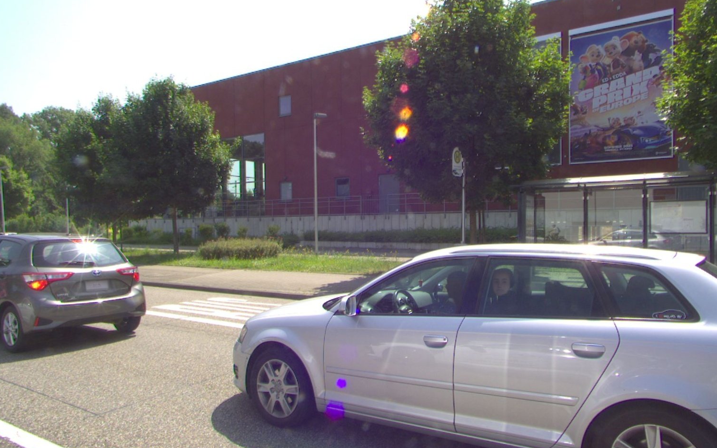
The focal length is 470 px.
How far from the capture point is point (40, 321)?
593 centimetres

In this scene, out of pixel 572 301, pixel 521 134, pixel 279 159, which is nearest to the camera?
pixel 572 301

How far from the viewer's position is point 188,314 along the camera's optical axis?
29.3 feet

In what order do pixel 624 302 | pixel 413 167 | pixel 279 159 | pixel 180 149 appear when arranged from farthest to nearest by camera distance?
pixel 279 159 → pixel 180 149 → pixel 413 167 → pixel 624 302

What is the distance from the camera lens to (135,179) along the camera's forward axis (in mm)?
20817

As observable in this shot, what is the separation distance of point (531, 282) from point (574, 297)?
2.57 ft

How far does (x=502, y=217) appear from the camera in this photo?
2321 centimetres

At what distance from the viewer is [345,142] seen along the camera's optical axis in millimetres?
30385

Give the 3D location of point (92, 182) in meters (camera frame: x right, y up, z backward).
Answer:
(-13.93, 2.12, -24.89)

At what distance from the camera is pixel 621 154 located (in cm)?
2179

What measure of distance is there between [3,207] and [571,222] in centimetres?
4537

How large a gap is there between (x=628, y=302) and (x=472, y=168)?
35.9ft

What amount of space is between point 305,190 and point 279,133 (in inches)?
184

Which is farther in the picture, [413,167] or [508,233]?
[508,233]

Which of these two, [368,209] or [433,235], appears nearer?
[433,235]

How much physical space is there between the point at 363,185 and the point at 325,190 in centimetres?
295

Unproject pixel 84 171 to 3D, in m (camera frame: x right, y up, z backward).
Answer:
(-13.96, 2.59, -24.28)

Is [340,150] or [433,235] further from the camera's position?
[340,150]

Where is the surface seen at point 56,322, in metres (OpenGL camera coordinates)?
(-3.88, -1.22, -6.10)

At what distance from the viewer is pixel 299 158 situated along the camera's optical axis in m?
32.5

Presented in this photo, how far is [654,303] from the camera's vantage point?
254 cm

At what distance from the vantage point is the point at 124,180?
2125cm

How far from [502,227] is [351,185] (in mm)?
10652
